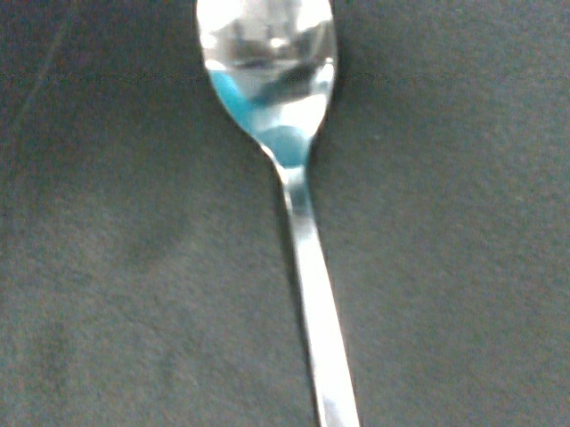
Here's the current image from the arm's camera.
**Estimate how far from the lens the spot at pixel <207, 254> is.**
17.4 centimetres

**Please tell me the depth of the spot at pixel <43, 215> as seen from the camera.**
17.6 centimetres

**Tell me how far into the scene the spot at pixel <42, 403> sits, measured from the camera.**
17.6 centimetres

